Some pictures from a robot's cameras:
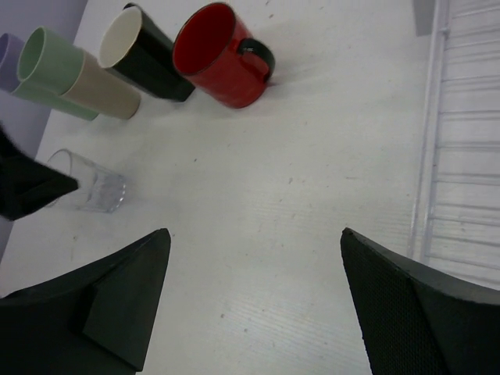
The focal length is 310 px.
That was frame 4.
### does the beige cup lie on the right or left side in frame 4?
Left.

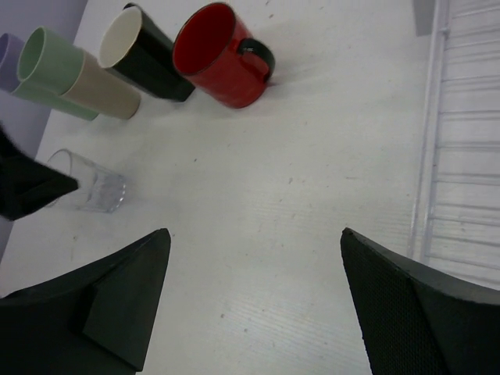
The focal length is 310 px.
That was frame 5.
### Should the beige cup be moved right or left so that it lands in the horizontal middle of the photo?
Right.

